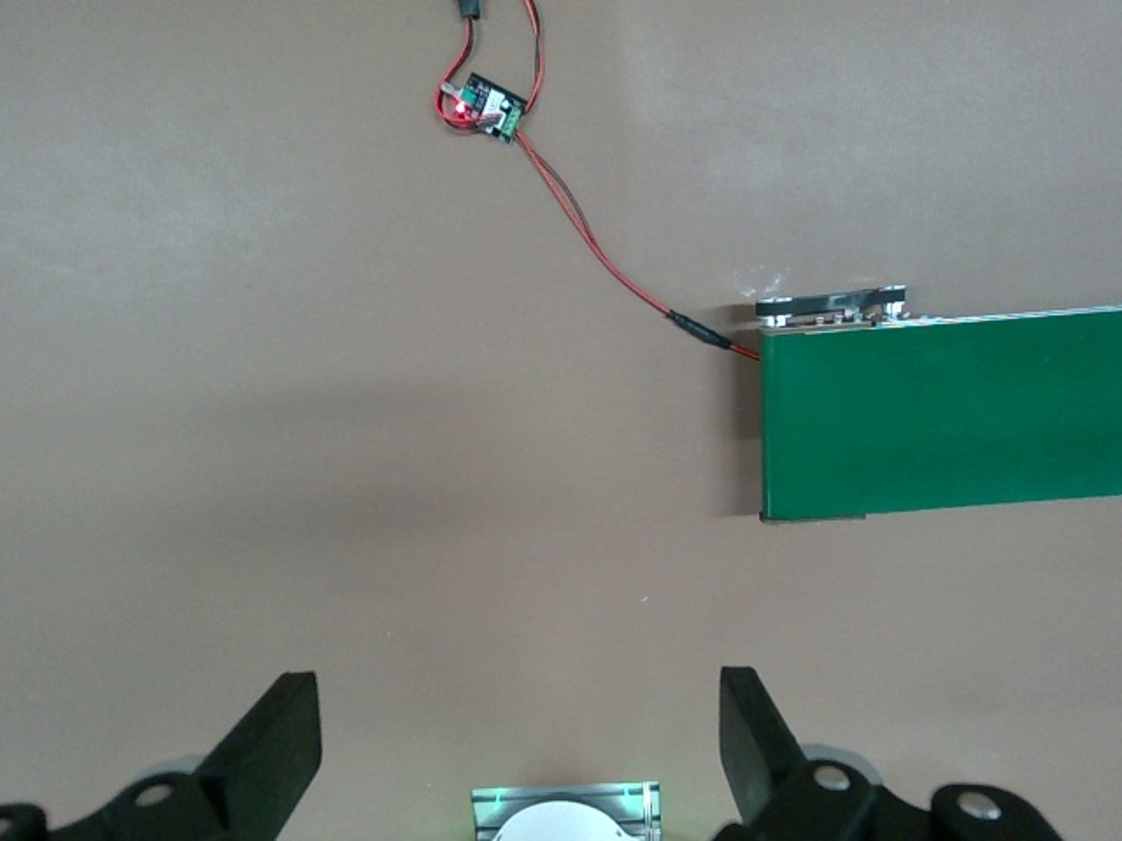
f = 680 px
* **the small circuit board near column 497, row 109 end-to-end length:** 52mm
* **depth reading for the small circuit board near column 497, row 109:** 526mm
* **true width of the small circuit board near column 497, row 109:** 33mm
